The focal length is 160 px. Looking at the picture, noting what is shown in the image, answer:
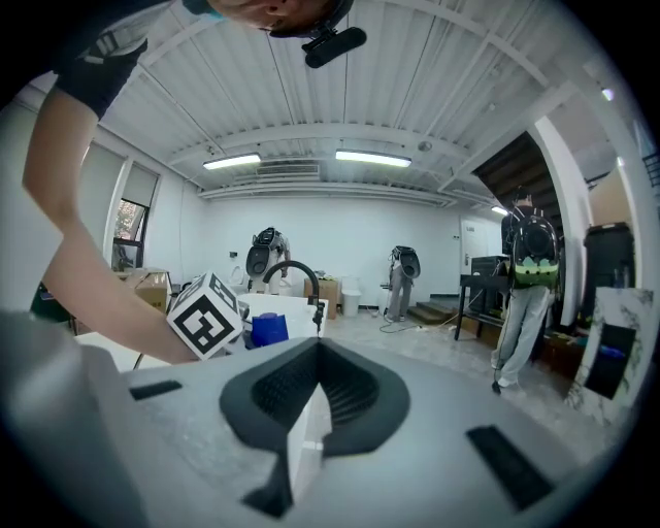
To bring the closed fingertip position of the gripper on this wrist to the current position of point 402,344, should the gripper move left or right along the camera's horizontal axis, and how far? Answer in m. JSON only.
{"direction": "right", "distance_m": 0.974}

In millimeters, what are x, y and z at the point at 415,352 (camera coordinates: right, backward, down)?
(1024, -1424, 994)

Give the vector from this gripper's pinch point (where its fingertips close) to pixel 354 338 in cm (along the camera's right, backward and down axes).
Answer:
(42.0, -174.7, 93.1)

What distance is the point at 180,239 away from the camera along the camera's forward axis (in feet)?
9.084

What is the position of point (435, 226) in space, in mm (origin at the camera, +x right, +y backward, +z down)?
(2676, -3143, -841)

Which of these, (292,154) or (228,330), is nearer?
(228,330)

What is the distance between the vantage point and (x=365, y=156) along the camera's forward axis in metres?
1.969

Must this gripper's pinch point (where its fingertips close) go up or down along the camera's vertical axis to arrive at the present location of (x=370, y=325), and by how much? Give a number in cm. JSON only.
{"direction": "down", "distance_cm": 95.1}

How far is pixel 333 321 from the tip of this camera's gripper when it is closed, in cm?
256.8

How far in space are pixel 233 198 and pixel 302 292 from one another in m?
2.871

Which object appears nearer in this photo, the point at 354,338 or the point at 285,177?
the point at 354,338

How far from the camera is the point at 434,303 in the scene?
9.172 feet

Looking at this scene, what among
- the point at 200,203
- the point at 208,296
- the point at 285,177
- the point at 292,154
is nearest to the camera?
the point at 208,296

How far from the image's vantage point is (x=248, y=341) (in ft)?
0.683

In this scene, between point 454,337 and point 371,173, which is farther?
point 371,173

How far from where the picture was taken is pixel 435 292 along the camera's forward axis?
3.118 m

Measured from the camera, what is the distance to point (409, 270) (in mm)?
2207

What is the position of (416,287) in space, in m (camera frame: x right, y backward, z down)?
(2.109, -3.156, 0.565)

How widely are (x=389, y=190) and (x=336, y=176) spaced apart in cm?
116.0

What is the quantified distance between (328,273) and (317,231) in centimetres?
94.0

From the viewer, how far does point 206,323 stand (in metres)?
0.143

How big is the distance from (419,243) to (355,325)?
2.344 metres

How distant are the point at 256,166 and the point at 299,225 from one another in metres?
1.517

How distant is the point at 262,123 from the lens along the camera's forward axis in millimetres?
1730

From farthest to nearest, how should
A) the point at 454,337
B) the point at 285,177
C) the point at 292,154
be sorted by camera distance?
1. the point at 285,177
2. the point at 292,154
3. the point at 454,337

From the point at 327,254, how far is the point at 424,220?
2398 mm

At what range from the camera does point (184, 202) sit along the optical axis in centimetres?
273.0
